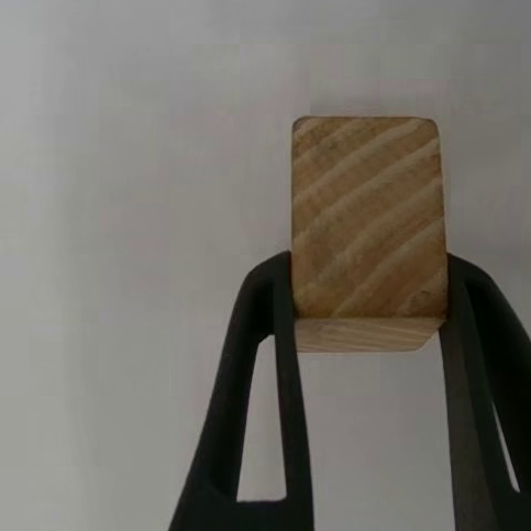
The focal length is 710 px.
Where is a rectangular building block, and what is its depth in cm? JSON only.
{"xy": [366, 223], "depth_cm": 11.3}
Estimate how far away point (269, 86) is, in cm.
13.7
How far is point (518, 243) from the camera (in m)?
0.15
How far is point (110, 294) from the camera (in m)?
0.17
